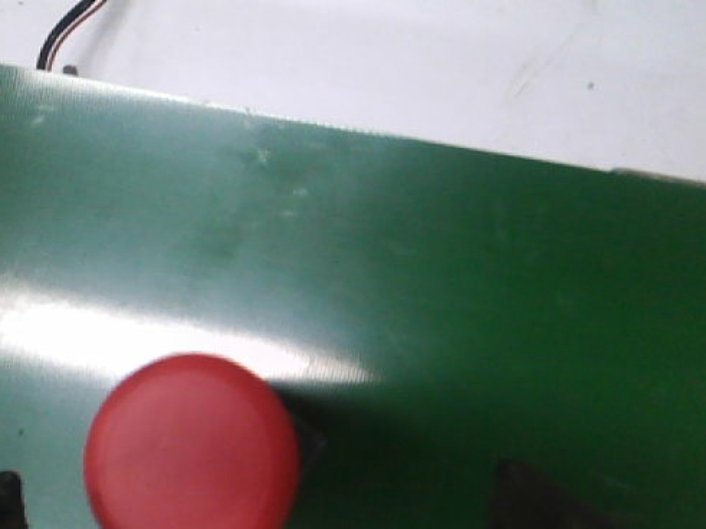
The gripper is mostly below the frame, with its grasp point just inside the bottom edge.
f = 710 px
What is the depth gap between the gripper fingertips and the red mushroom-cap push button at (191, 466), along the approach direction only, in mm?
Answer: Roughly 6 millimetres ahead of the tips.
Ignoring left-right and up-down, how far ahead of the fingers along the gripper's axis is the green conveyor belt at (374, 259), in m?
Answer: I'd say 0.095 metres.
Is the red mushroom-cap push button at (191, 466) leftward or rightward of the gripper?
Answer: Going by the photo, left.
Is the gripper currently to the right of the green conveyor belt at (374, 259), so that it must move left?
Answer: Nope
